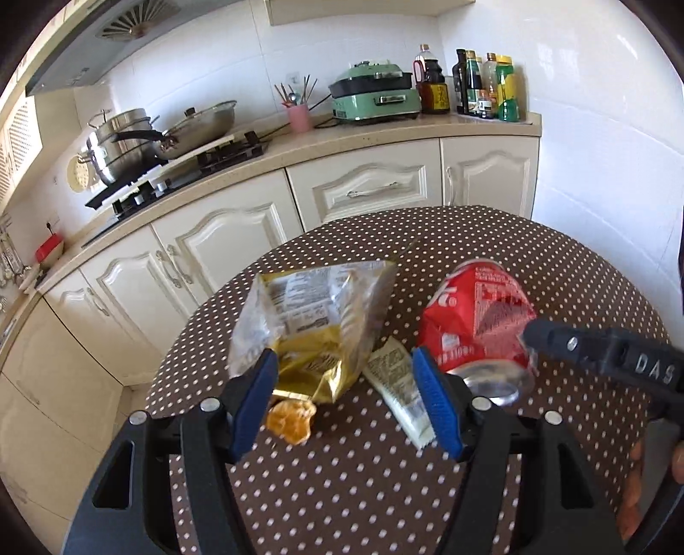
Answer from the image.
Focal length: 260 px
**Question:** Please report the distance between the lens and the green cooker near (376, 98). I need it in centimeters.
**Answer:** 58.3 centimeters

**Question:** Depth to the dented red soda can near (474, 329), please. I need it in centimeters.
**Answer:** 15.2 centimeters

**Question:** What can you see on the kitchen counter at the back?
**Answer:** I can see a stove with pots and pans, a pink cup of utensils, a green cooker and several bottles.

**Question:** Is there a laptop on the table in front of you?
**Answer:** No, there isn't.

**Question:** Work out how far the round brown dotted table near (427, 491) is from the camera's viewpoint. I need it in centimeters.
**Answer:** 11.5 centimeters

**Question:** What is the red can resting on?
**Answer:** The round dotted table.

